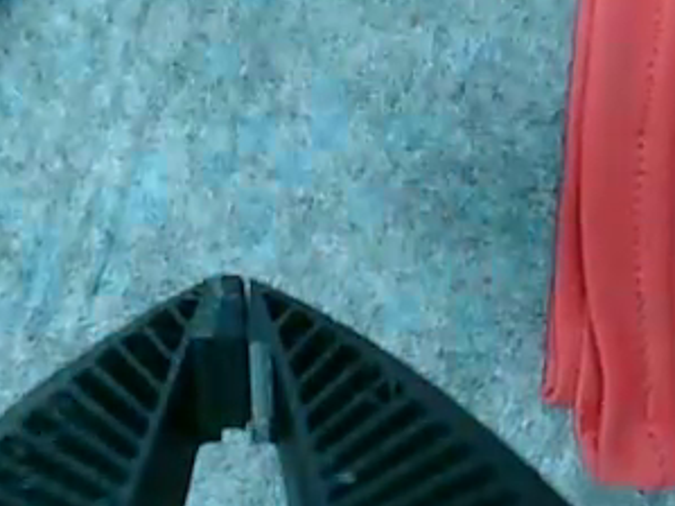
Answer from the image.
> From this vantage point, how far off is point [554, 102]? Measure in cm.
Somewhere near 18.3 cm.
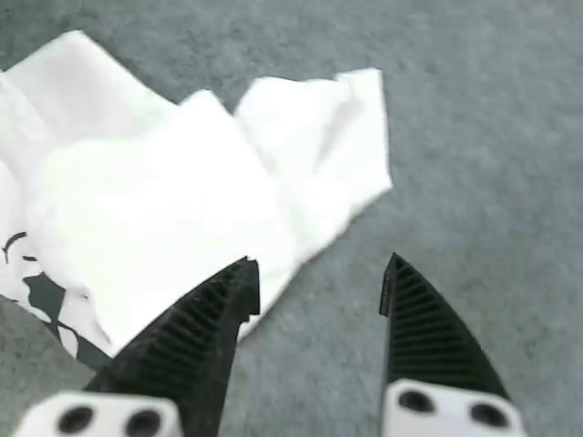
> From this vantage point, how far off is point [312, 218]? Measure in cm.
Somewhere near 25.5 cm.
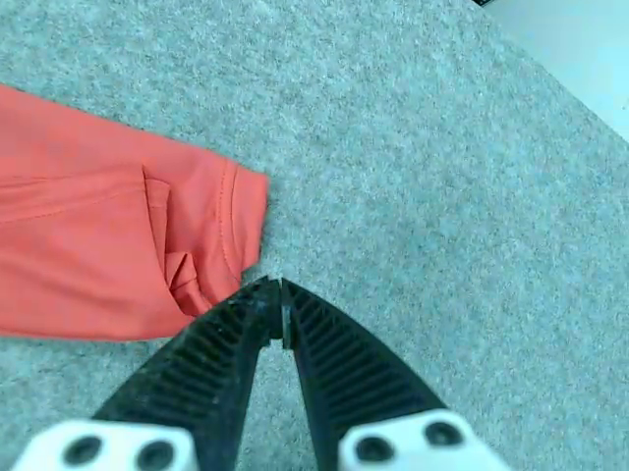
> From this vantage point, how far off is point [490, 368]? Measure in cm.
Somewhere near 32.6 cm.
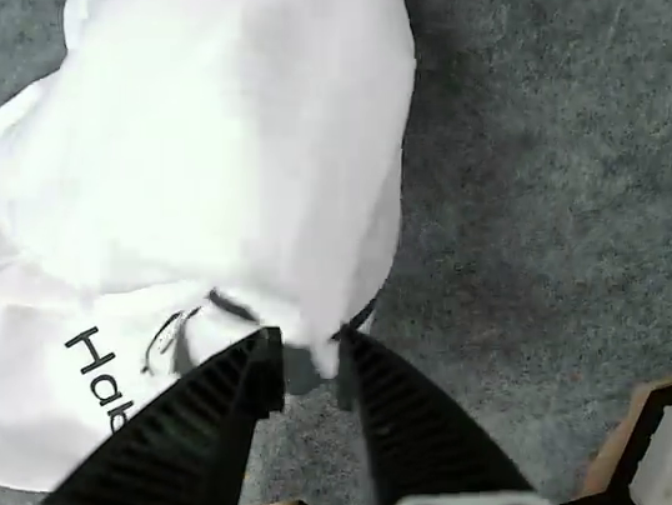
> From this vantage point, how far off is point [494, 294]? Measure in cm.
Somewhere near 25.0 cm.
